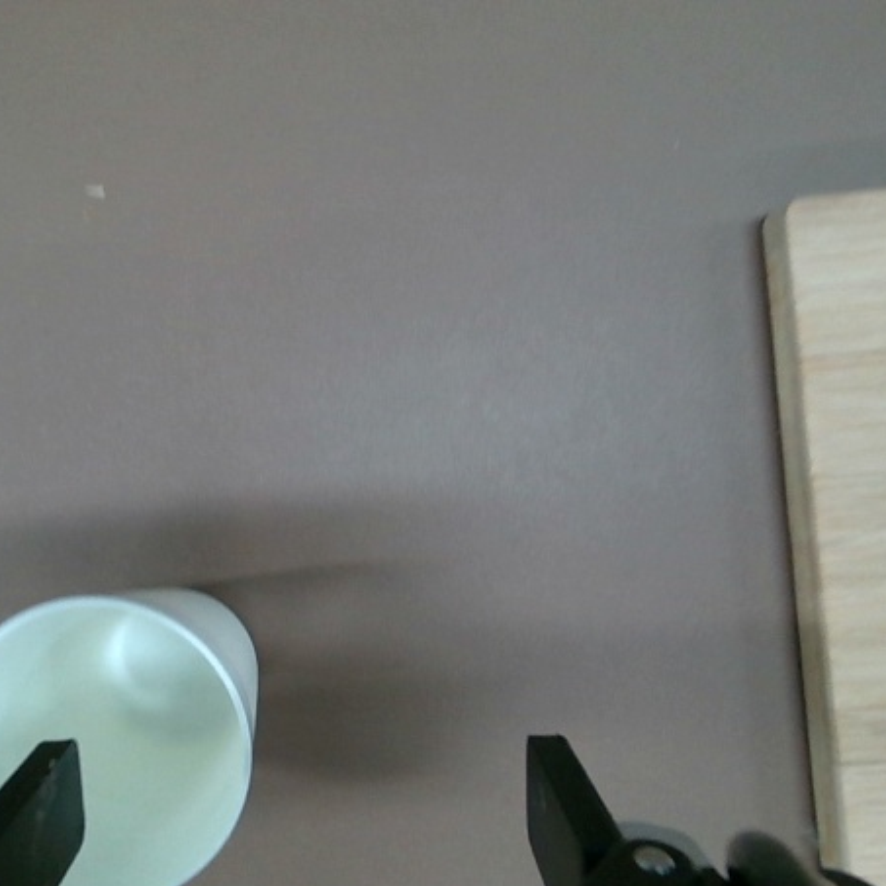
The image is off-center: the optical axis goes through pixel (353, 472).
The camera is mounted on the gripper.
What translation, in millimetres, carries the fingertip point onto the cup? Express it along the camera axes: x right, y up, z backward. (-60, -10, -96)
